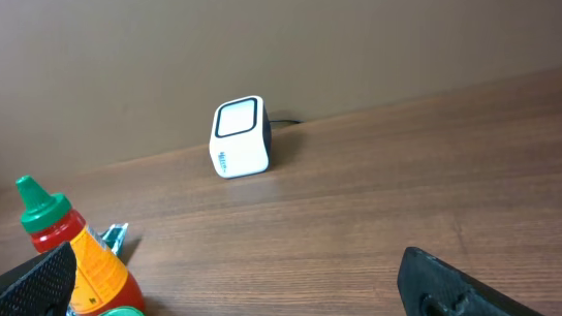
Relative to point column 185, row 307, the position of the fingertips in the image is higher.
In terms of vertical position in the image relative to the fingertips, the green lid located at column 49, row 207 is further up.
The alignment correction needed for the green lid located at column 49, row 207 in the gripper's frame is 16 centimeters to the left and 10 centimeters down.
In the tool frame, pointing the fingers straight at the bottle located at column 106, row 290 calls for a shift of 12 centimeters to the left and 18 centimeters down.
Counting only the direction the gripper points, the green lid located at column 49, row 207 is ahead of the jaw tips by 16 centimeters.
